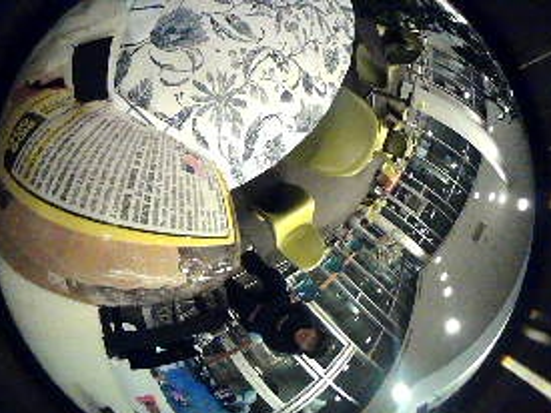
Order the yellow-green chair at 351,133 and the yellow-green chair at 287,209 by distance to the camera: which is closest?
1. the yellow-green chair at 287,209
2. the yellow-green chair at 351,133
2. the yellow-green chair at 351,133
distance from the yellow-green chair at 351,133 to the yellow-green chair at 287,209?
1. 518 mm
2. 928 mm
2. 928 mm
